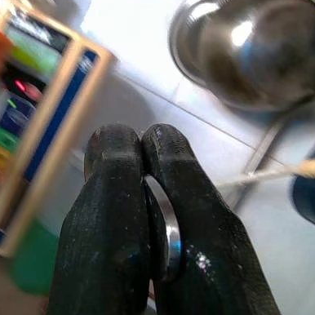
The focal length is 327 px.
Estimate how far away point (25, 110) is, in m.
0.361
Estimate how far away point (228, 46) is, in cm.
43.2
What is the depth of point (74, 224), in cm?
6.3
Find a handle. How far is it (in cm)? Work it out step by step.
Pixel: (167, 230)
Opposite edges: (160, 184), (169, 281)
Size in pixels = √((169 - 160)² + (281 - 184)²) = 97 px
Real size ≈ 1.9 cm
Distance from the camera = focal length × real size / size in pixels = 327 × 1.9 / 97 = 6.4 cm
